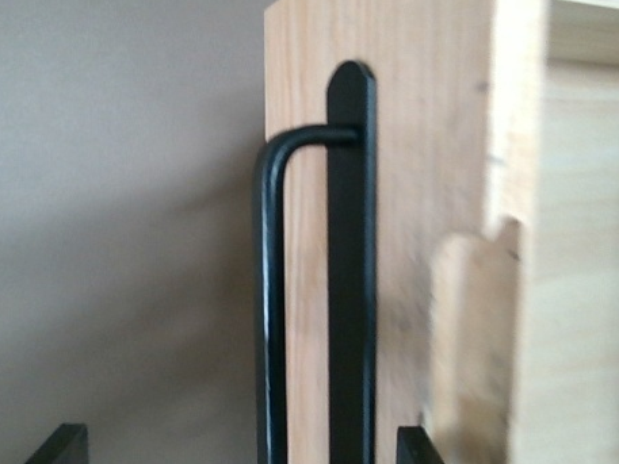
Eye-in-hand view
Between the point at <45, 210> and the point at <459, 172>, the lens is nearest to the point at <459, 172>.
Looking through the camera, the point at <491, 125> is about 0.130 m away.
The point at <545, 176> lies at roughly 0.255 m from the camera.
